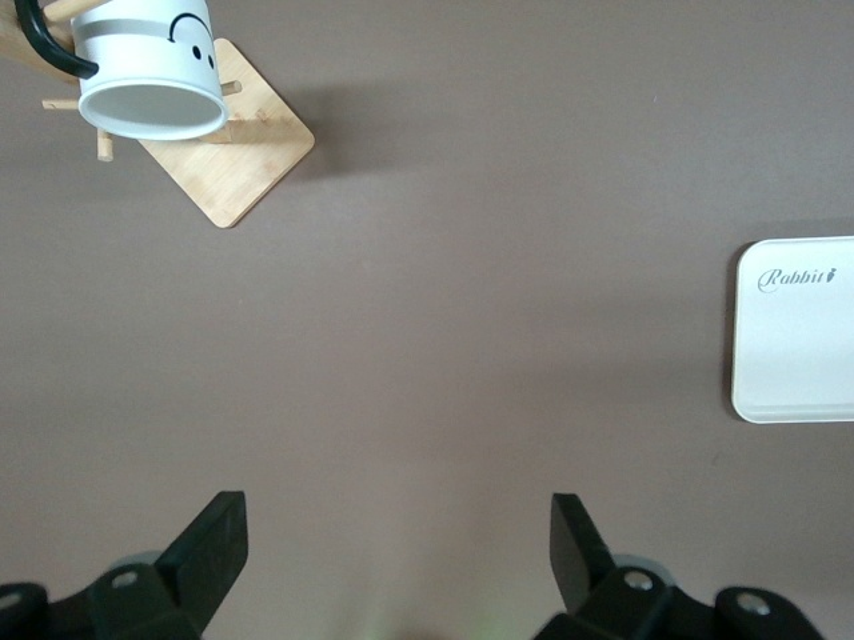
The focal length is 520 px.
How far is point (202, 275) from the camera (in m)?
0.643
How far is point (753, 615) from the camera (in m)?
0.092
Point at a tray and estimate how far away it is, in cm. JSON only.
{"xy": [793, 331], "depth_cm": 61.1}
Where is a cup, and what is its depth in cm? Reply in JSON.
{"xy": [151, 68], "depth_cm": 33.0}
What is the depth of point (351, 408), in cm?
65.8
